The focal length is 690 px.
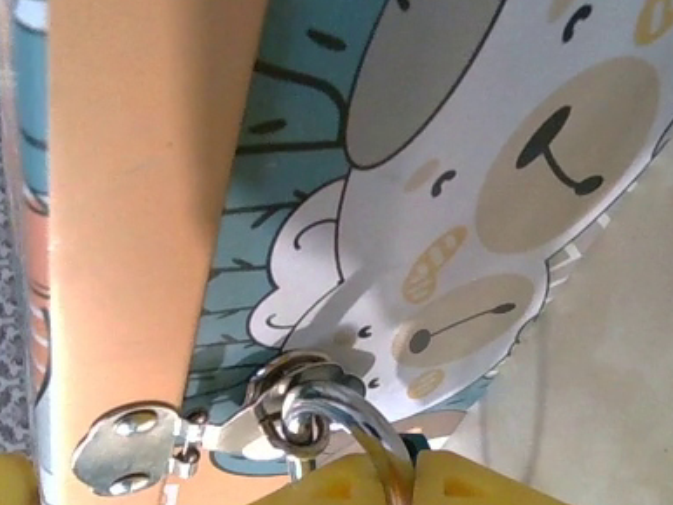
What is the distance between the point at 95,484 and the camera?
0.080 metres

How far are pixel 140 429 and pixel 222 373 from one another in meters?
0.012

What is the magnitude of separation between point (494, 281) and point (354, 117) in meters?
0.043

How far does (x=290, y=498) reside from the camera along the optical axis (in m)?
0.078

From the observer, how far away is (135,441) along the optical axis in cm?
7.6

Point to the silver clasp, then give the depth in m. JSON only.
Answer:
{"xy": [126, 446], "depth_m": 0.076}

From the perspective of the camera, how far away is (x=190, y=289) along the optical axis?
0.063 meters

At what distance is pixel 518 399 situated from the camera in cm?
11.5

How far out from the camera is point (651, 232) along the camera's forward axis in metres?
0.086

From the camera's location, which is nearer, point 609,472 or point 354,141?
point 354,141

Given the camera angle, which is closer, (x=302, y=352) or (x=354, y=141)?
(x=354, y=141)

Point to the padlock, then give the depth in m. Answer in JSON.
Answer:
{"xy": [370, 432], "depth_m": 0.090}

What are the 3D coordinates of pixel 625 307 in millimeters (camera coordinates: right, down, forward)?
(40, 8, 92)

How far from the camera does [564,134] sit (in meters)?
0.075

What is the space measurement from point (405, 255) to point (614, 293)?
33 mm

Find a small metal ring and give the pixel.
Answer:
(295,399)

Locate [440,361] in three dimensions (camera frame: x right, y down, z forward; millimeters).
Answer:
(17, 17, 110)

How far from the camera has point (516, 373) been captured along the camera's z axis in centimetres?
11.5
